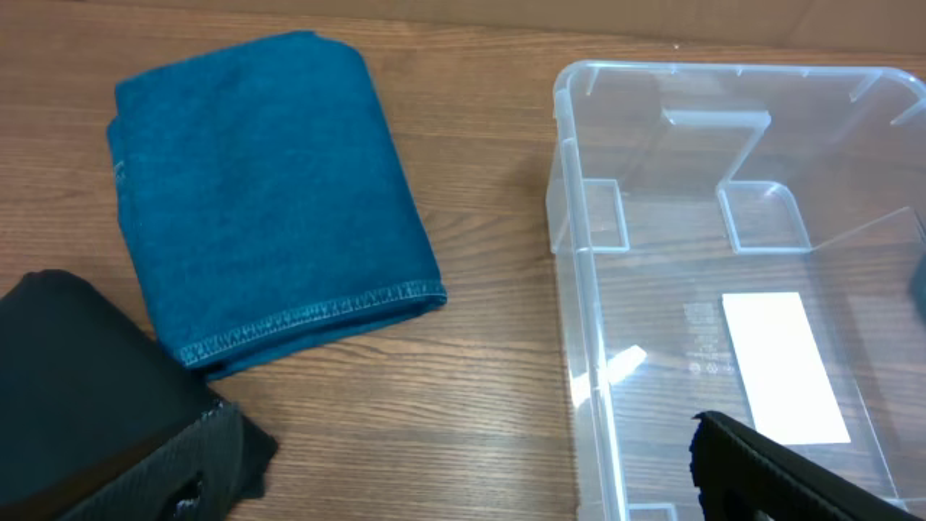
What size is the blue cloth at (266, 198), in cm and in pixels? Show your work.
Actual size ≈ 22.2 cm
Edge pixels: (127, 243), (396, 157)
Apparent size = √((396 - 127)² + (243 - 157)²) = 282 px
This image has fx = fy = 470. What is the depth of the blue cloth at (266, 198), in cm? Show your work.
Depth = focal length × actual size / apparent size = 470 × 22.2 / 282 = 37.0 cm
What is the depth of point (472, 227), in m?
0.434
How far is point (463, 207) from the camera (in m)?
0.443
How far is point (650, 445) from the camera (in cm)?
35.9
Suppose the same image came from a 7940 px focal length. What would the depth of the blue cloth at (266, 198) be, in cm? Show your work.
Depth = focal length × actual size / apparent size = 7940 × 22.2 / 282 = 625.1 cm
